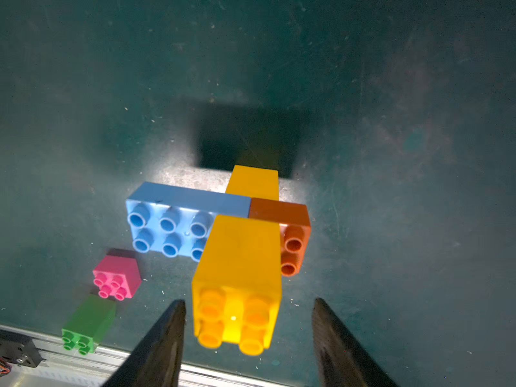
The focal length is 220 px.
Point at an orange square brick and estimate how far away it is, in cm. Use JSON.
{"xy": [287, 214], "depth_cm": 11.0}
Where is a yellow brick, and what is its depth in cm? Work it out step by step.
Position in the image: (236, 281)
Endpoints: (193, 277), (281, 292)
Size in pixels = sqrt((281 - 193)^2 + (292 - 277)^2) = 89 px
True size: about 3.2 cm
Distance from the camera = focal length * true size / size in pixels = 220 * 3.2 / 89 = 7.9 cm
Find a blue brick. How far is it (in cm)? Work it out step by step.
Position in the image: (171, 214)
Endpoints: (180, 254), (190, 188)
Size in pixels = sqrt((190 - 180)^2 + (254 - 188)^2) = 67 px
True size: about 3.5 cm
Distance from the camera = focal length * true size / size in pixels = 220 * 3.5 / 67 = 11.5 cm
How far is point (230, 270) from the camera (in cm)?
8.2
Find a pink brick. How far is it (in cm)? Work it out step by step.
Position in the image: (115, 273)
Endpoints: (114, 296), (119, 256)
Size in pixels = sqrt((119 - 114)^2 + (296 - 256)^2) = 40 px
True size: about 3.8 cm
Distance from the camera = focal length * true size / size in pixels = 220 * 3.8 / 40 = 20.9 cm
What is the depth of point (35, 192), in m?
0.196
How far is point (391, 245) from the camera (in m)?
0.174
